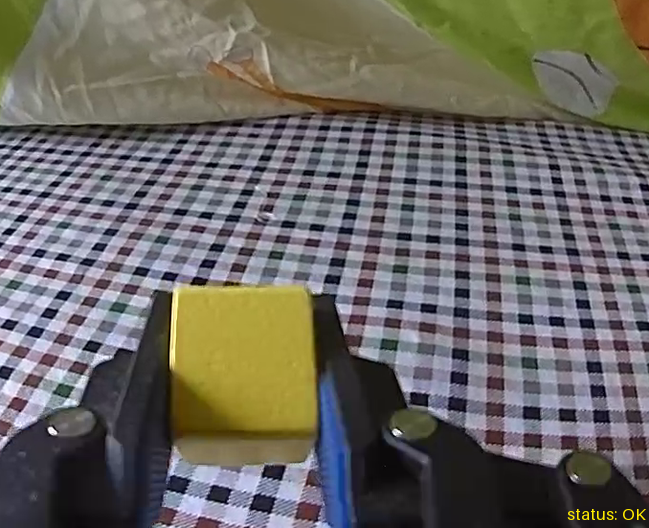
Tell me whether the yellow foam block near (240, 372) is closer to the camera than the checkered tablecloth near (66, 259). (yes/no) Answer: yes
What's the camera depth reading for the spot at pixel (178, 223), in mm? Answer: 285
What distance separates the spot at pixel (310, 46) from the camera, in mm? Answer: 327
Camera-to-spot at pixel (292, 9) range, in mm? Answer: 313
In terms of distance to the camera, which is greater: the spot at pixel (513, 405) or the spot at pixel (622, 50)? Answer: spot at pixel (622, 50)
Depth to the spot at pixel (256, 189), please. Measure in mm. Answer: 309
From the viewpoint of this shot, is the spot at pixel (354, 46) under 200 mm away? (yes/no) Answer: no
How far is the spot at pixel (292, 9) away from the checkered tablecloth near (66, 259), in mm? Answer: 187
